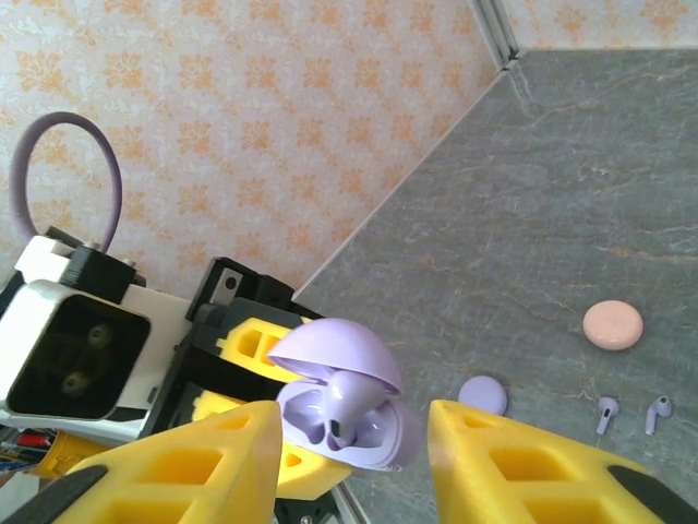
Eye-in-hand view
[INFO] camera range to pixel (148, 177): 63cm
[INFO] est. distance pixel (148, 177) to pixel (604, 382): 63cm
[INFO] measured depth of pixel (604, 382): 39cm
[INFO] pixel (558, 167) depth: 57cm
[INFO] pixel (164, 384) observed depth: 18cm
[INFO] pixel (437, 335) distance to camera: 53cm
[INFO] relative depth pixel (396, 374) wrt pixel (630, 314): -27cm
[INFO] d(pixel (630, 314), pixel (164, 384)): 40cm
